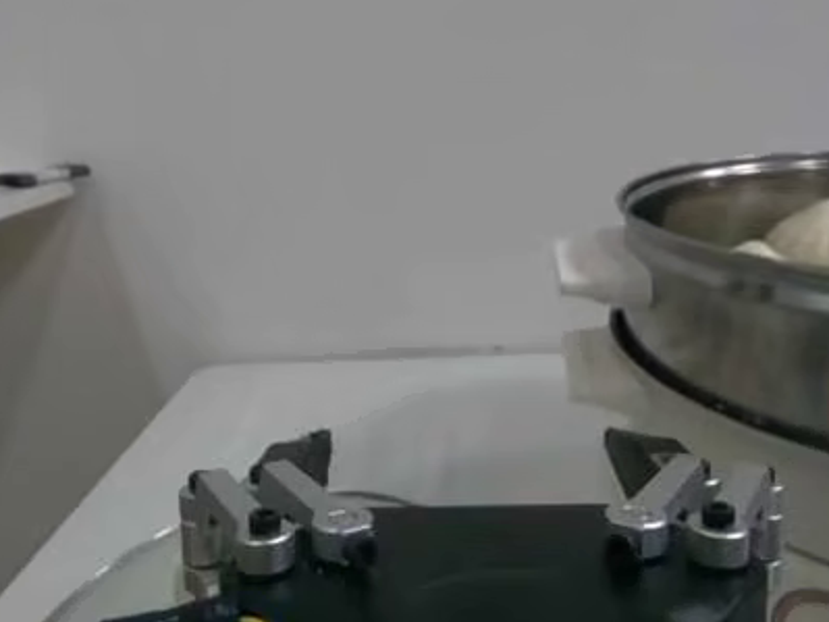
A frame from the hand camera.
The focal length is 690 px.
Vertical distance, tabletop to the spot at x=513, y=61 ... 0.289m
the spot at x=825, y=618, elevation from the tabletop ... 0.073m
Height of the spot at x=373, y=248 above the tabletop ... 0.115m
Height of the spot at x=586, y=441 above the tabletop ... 0.000m
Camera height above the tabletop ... 0.310m
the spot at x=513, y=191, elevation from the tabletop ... 0.168m
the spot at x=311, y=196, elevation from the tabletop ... 0.171m
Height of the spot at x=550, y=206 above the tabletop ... 0.151m
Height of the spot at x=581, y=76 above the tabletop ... 0.272m
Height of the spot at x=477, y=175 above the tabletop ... 0.184m
